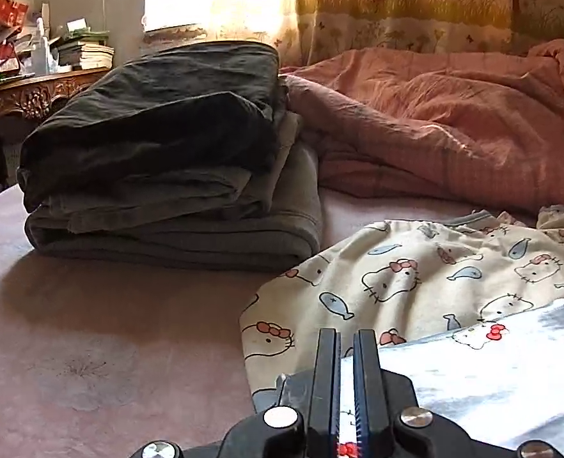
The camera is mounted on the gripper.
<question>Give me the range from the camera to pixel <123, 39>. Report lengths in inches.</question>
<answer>55</answer>
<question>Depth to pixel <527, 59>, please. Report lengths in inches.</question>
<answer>30</answer>
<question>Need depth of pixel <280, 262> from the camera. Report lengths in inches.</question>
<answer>12</answer>
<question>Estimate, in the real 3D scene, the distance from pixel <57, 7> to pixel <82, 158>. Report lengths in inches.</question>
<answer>67</answer>
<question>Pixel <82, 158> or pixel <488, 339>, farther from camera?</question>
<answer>pixel <82, 158></answer>
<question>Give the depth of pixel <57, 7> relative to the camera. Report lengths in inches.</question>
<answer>54</answer>
